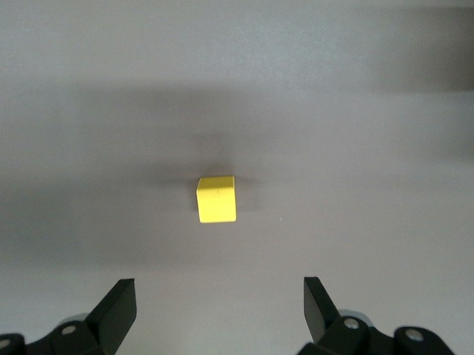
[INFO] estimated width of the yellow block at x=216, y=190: 5.2 centimeters.
